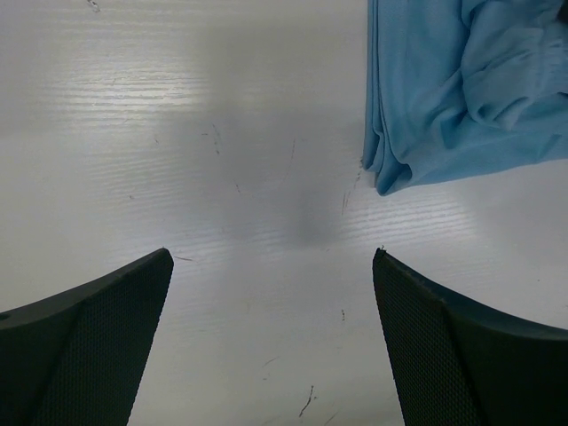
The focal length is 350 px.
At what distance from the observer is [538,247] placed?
321 millimetres

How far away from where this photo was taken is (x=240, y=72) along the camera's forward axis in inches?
8.77

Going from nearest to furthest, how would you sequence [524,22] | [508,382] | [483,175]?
[508,382] → [524,22] → [483,175]

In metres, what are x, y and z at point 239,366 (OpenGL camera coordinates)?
(-0.040, -0.132, -0.307)

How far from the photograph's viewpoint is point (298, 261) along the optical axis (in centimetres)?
28.0

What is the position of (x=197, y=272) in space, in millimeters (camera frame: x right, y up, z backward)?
(-66, -43, -268)

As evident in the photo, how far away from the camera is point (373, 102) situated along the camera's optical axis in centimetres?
24.4

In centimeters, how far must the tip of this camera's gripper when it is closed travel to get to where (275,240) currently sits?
12.0

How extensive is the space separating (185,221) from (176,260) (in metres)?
0.032

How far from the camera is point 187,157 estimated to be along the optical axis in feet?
0.774

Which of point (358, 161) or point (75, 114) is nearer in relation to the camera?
point (75, 114)

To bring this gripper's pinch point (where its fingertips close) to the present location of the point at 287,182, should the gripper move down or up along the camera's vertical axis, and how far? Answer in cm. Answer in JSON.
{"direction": "up", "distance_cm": 4.1}

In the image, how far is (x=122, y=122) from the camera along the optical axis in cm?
22.1

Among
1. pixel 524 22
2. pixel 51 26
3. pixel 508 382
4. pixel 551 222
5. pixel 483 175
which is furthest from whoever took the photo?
pixel 551 222

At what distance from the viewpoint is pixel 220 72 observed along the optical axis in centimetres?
22.1

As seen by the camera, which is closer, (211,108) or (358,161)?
(211,108)

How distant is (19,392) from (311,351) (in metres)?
0.276

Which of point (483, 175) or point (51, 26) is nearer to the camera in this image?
point (51, 26)

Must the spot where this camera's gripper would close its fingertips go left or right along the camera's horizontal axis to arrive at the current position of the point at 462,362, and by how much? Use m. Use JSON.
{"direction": "right", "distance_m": 0.044}

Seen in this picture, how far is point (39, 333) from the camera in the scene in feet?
0.227

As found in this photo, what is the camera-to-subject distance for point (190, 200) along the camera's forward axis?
0.809ft

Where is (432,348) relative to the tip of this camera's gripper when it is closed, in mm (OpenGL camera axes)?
(44, -17, 62)

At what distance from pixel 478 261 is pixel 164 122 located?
0.945 ft

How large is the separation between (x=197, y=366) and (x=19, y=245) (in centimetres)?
16.5

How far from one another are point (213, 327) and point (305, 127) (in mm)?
177

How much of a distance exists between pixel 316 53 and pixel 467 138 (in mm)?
127

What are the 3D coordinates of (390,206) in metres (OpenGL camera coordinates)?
(0.084, 0.008, -0.277)
